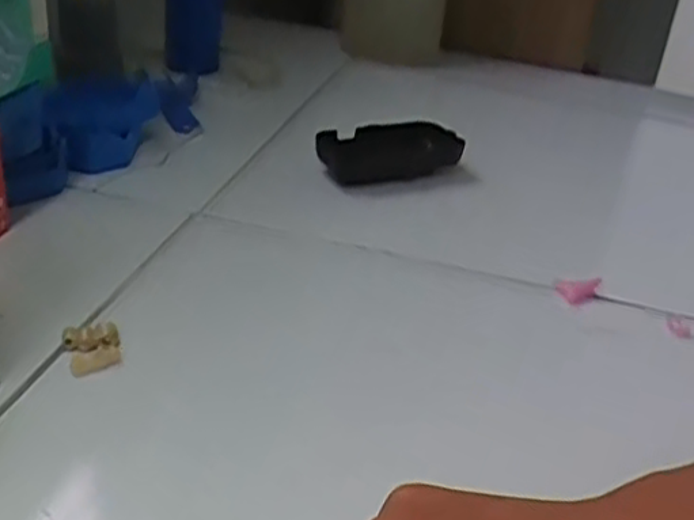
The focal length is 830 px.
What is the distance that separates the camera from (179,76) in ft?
2.44

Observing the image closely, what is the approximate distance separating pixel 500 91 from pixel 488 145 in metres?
0.15

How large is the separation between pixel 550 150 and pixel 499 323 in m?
0.60

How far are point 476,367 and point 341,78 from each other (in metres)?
0.48

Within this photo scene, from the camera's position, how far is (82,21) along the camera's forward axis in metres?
0.64

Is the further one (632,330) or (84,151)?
(84,151)

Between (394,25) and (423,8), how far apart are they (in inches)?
1.77

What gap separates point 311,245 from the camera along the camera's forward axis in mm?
494

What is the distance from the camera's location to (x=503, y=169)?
110.8 centimetres

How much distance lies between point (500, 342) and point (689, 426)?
0.12 metres

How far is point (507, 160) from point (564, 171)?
0.08 meters

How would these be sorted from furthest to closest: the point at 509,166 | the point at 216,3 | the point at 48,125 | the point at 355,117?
the point at 509,166
the point at 355,117
the point at 216,3
the point at 48,125

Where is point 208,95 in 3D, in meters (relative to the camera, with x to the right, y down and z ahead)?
(-0.117, -0.139, 0.712)

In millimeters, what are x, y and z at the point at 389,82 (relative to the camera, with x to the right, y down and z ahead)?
(44, -186, 877)

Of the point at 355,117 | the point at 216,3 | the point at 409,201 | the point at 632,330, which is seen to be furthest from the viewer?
the point at 355,117

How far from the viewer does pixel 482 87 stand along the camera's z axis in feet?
2.95

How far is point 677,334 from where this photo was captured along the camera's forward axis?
463 millimetres

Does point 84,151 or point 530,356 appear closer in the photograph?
point 530,356

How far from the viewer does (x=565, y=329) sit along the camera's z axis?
18.60 inches

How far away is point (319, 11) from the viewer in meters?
1.00

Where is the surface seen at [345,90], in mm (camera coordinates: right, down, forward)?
(-1, -181, 894)

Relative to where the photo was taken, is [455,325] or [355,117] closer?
[455,325]

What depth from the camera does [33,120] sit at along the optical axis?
518mm
